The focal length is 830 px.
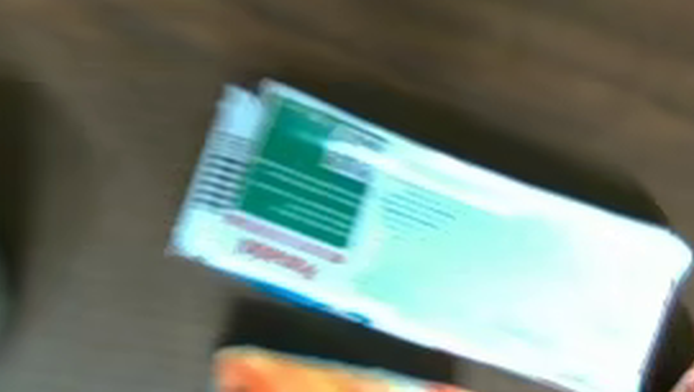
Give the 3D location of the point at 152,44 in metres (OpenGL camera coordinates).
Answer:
(-0.058, 0.045, -0.243)

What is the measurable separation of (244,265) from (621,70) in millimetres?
136

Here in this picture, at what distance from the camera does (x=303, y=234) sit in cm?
22.4

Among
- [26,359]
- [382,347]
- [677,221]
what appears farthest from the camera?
[677,221]

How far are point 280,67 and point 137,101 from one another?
44 mm

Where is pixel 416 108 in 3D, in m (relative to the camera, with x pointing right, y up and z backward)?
(0.020, 0.026, -0.258)

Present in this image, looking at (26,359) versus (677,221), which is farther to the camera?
(677,221)

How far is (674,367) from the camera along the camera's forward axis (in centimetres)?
26.7

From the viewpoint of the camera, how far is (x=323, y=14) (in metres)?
0.255

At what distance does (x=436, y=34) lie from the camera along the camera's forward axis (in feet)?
0.859

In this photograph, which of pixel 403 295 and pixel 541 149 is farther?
pixel 541 149

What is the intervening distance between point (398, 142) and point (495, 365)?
0.068m

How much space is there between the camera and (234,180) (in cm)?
22.1

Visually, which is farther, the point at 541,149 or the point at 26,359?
the point at 541,149

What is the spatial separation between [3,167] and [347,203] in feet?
0.326

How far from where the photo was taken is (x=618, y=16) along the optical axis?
0.275 metres

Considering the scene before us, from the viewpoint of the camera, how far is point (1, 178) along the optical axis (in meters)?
0.231

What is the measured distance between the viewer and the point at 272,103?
22.3 centimetres

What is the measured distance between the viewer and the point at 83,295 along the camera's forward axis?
0.233 m

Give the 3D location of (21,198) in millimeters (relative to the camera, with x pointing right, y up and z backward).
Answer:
(-94, -1, -231)

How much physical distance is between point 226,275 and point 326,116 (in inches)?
2.20

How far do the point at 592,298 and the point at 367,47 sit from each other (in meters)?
0.098

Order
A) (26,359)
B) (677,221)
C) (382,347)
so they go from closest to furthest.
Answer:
(26,359) < (382,347) < (677,221)
